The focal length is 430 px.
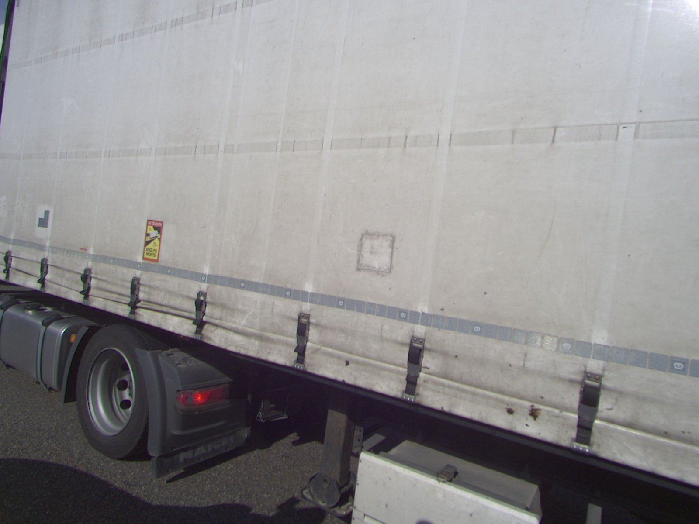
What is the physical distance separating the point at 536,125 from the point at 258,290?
1.46 metres

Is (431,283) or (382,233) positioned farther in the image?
(382,233)

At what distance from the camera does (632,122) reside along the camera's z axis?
134 centimetres

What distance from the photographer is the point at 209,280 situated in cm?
284

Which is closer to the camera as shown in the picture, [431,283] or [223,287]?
[431,283]

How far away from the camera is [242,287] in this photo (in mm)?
2345

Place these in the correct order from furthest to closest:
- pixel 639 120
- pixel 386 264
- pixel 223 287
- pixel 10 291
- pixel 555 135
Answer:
pixel 10 291, pixel 223 287, pixel 386 264, pixel 555 135, pixel 639 120

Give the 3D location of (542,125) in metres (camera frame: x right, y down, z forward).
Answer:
(0.67, -0.46, 1.50)

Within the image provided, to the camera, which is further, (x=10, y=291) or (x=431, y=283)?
(x=10, y=291)

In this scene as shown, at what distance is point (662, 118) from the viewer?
1.31 m

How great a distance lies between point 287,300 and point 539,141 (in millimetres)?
1352

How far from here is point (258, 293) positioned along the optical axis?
230 centimetres

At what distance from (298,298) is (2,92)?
4.61 meters

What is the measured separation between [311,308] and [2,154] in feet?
12.4

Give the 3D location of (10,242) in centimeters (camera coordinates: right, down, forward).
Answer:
(-312, -17, 406)

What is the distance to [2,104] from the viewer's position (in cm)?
480

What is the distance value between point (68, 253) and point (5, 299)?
1539 mm

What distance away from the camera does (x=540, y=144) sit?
153 cm

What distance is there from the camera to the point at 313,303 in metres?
2.07

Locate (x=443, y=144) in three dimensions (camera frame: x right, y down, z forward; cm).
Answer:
(39, -47, 180)

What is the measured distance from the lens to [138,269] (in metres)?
2.90

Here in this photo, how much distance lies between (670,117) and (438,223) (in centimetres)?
85

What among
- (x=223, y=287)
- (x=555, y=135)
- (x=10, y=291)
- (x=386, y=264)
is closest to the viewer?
(x=555, y=135)
